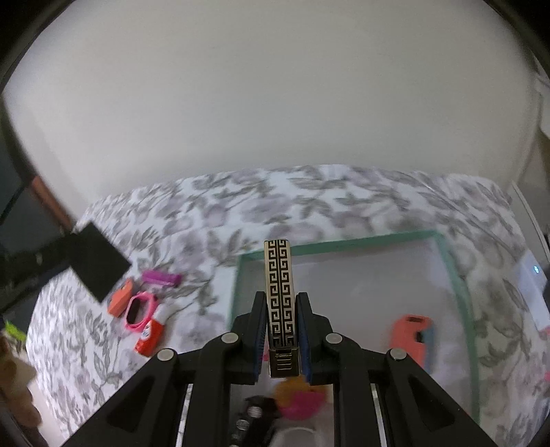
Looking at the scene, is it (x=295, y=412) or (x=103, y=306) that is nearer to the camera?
(x=295, y=412)

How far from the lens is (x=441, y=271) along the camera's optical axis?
18.2 cm

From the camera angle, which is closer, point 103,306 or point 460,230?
point 460,230

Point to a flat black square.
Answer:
(94, 264)

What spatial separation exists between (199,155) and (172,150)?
7.8cm

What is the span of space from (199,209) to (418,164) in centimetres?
40.3

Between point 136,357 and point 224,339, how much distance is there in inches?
9.48

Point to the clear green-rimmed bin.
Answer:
(457, 285)

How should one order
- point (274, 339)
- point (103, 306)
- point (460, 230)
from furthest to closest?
point (103, 306) > point (460, 230) > point (274, 339)

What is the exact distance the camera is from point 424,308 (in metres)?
0.17

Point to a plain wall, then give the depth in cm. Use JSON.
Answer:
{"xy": [275, 103], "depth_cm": 29.7}

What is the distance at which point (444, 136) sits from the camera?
24.7cm

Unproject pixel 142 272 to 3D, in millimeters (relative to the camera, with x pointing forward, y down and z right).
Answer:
(292, 49, -223)

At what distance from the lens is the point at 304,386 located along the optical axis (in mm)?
133

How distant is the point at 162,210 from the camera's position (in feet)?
1.25

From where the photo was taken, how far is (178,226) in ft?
1.11

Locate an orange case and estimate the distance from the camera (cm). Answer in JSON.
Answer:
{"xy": [410, 335], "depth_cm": 14.5}

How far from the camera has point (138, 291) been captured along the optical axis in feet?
0.86

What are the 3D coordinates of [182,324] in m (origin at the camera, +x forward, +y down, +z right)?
(0.224, 0.100, -0.117)

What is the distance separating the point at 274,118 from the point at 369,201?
209mm

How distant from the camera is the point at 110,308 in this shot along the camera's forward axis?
237 mm
